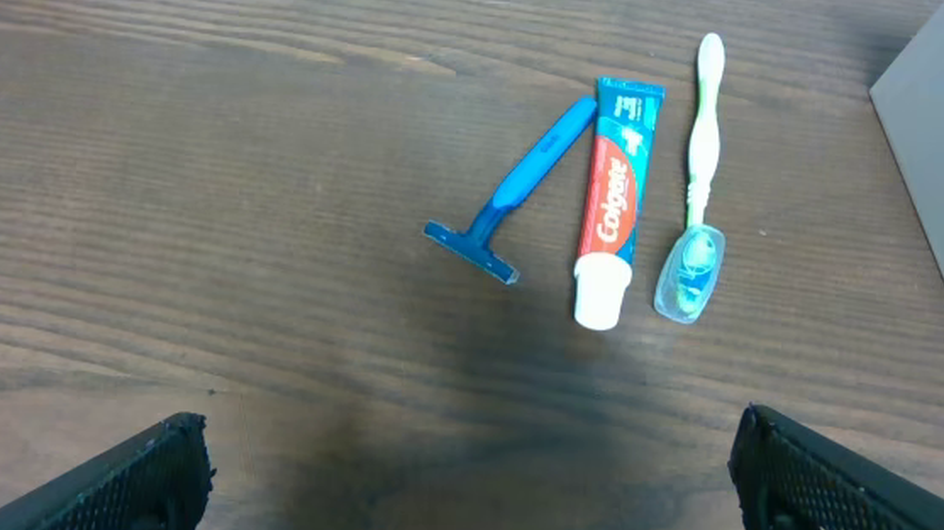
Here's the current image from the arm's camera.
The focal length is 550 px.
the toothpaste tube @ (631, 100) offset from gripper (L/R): Right by 8.5 centimeters
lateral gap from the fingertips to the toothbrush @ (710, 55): Right by 13.7 centimeters
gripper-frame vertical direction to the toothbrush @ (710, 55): Up
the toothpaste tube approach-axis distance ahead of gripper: 20.4 centimeters
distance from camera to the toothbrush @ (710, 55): 29.8 centimeters
